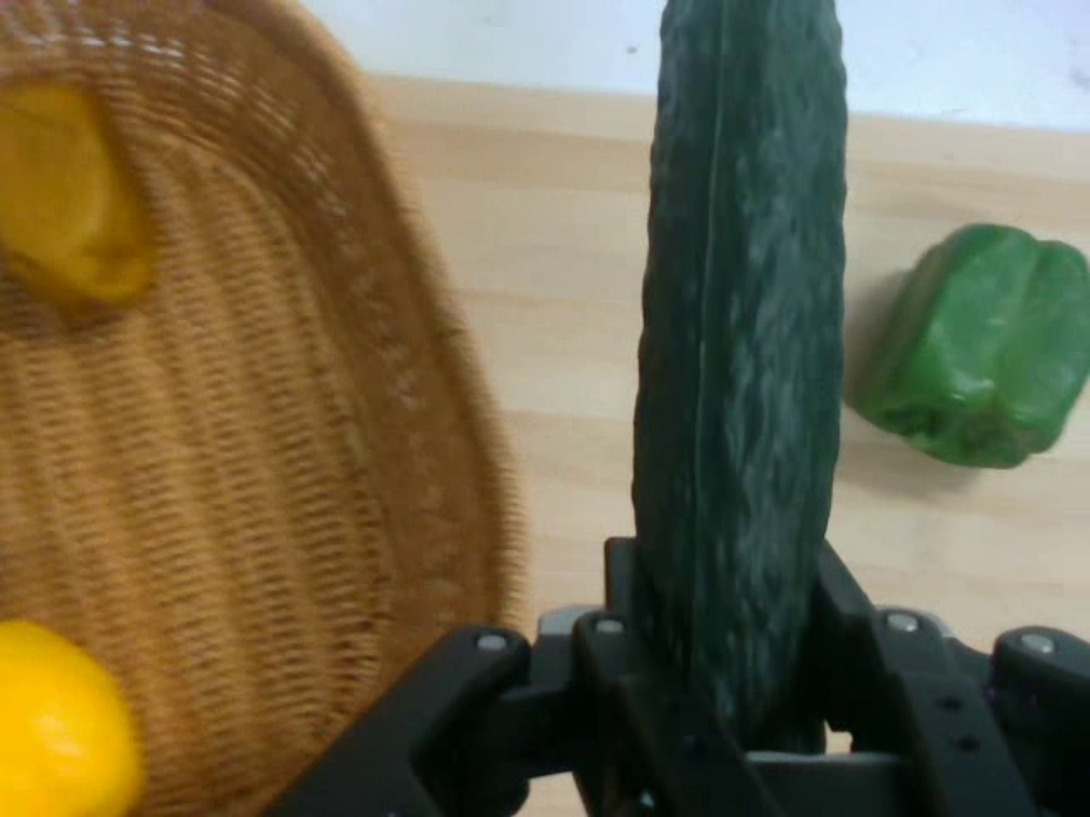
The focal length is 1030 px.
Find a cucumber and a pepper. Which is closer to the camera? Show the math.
Cucumber: pixel (741, 341), depth: about 14.1 cm
Pepper: pixel (985, 348), depth: about 35.6 cm
Comparison: 14.1 < 35.6
Closer to the camera: cucumber
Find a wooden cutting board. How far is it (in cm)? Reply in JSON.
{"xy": [545, 257], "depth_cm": 41.3}
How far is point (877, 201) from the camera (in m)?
0.42
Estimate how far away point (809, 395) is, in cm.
14.4
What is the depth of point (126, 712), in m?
0.33
